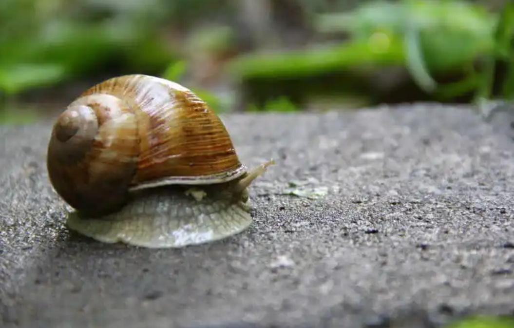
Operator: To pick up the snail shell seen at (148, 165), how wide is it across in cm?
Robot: about 4.1 cm
